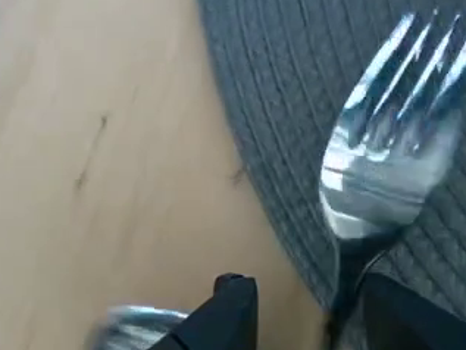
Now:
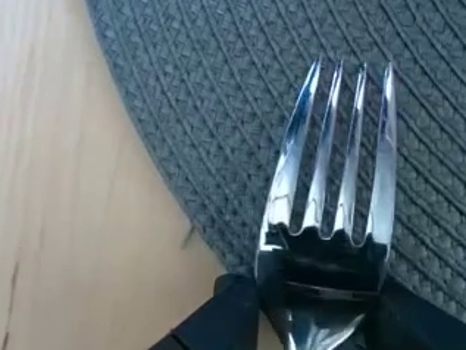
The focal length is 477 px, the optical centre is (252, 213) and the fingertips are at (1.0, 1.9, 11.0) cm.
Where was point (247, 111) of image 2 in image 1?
[314, 74]
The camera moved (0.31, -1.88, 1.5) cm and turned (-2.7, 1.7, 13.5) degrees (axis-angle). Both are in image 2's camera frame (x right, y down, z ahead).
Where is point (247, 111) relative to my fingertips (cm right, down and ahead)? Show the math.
In image 1: (314, 74)
Lens distortion: small
Without the rotation = (314, 74) rotated by (2.7, -1.7, -13.5) degrees = (263, 41)
Shift in y = 41 − 111 = -70 px
Pixels from centre = 41 − 213 = -172 px
Depth = (focal length × move down − pixels from centre × move ahead) ÷ shift = (477 × (-1.88) − (-172) × 1.5) ÷ (-70) = (-896.76 − (-258)) ÷ (-70) = -638.76 ÷ (-70) = 9.1 cm
Right of the camera = (x − centre x) × depth ÷ focal length = (247 − 252) × 9.1 ÷ 477 = -0.1 cm
Down from the camera = (y − centre y) × depth ÷ focal length = (111 − 213) × 9.1 ÷ 477 = -1.9 cm
From the fingertips = (right, down, depth) − fingertips = (-0.1, -1.9, 9.1) − (1.0, 1.9, 11.0) = (-1.1, -3.8, -1.9) cm
Would the fingertips close on that exact spot? no
